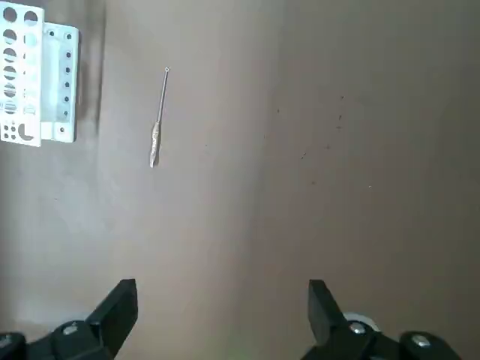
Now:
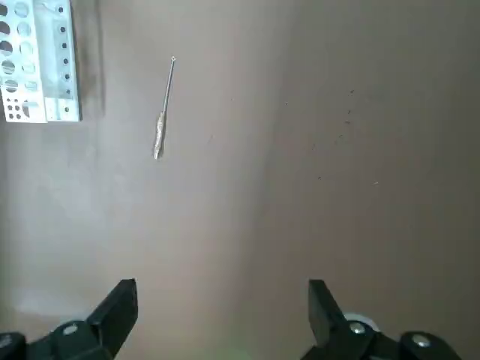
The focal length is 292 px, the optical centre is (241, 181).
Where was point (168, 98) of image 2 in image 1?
[162, 108]
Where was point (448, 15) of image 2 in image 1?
[433, 22]
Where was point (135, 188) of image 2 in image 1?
[131, 196]
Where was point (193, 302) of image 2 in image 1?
[190, 309]
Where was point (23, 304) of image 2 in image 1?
[23, 313]
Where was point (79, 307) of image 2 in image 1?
[77, 315]
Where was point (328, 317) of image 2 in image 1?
on the gripper
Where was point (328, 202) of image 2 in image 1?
[322, 206]
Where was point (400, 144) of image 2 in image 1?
[391, 148]
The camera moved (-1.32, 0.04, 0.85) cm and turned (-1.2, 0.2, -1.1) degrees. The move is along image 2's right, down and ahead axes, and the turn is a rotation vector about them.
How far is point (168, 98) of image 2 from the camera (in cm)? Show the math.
Same point in image 1: (162, 108)
Lens distortion: small
Without the rotation = (162, 108) rotated by (1.2, -0.2, 1.1) degrees = (162, 100)
Parallax in x = 162 − 168 = -6 px, too small to triangulate
Estimated depth ≈ 55.8 cm
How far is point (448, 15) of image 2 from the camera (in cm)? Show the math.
Same point in image 1: (433, 22)
Lens distortion: small
Without the rotation = (433, 22) rotated by (1.2, -0.2, 1.1) degrees = (437, 18)
Parallax in x = 437 − 448 = -11 px
Pixels from centre = 437 − 241 = 196 px
Depth = (focal length × move right − pixels from centre × move ahead) / parallax = (292 × (-1.32) − 196 × 0.85) / (-11) = (-385.44 − 166.6) / (-11) = -552.04 / (-11) = 50.2 cm
